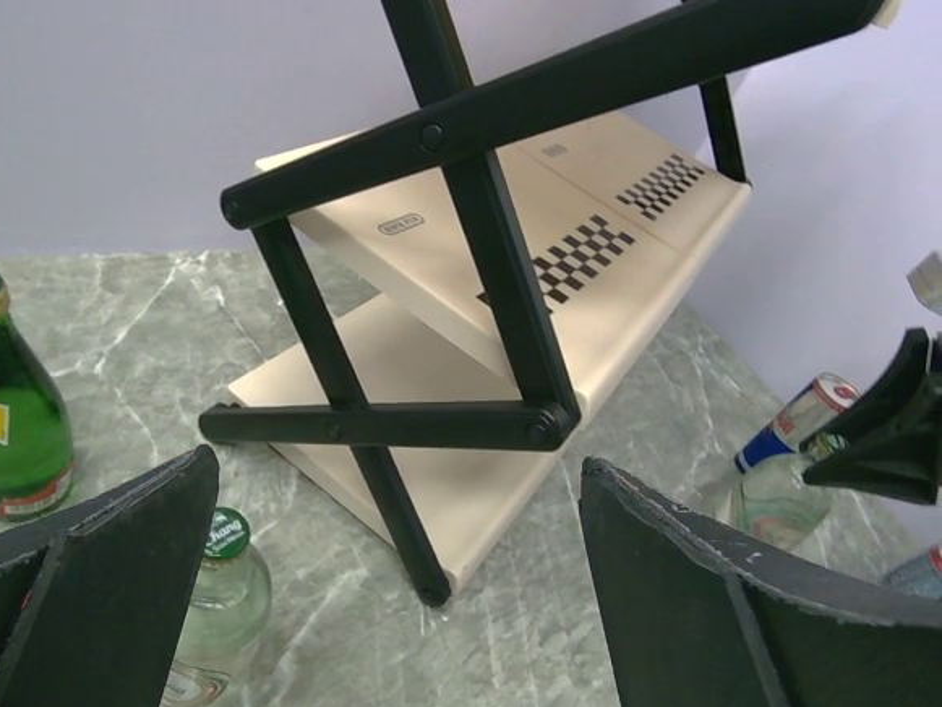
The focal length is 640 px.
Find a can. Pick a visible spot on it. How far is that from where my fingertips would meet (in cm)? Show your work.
Where the fingertips would meet: pixel (395, 469), depth ≈ 14.9 cm
Can: pixel (829, 396), depth ≈ 60.9 cm
Forward = object depth − fingertip depth = 60.9 − 14.9 = 46.0 cm
Right of the fingertips ≈ 40.1 cm
Down from the fingertips ≈ -1.5 cm
Total distance = √(forward² + right² + down²) = √(46.0² + 40.1² + (-1.5)²) = 61.0 cm
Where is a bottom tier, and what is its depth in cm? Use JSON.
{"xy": [467, 493], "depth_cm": 52.6}
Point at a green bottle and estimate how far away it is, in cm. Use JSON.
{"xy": [4, 412], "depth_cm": 35.4}
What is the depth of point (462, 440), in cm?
35.0
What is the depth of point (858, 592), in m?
0.073
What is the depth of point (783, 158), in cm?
81.5
